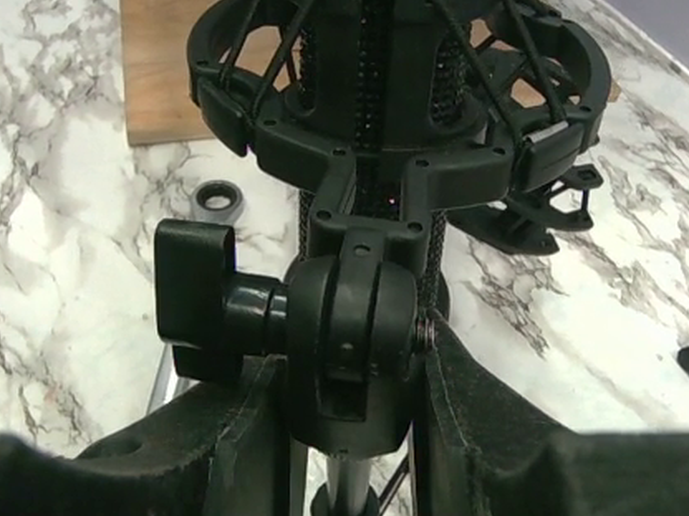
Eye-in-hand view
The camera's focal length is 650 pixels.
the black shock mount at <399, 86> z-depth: 15.0 cm
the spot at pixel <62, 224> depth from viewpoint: 45.9 cm
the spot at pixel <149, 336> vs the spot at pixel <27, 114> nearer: the spot at pixel <149, 336>
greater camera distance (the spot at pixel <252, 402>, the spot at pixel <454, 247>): the spot at pixel <454, 247>
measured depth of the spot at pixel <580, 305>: 44.5 cm
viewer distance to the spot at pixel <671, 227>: 49.9 cm
